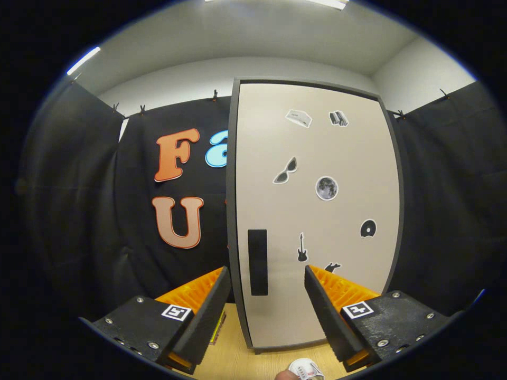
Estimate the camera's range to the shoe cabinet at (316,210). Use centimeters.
approximately 31.1 cm

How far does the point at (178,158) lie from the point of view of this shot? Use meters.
approximately 0.837 m

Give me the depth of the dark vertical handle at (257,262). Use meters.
approximately 0.301 m

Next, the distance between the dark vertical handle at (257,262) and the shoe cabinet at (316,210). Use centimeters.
approximately 16.0 cm

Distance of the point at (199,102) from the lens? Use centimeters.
approximately 89.2 cm

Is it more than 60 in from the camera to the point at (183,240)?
nope

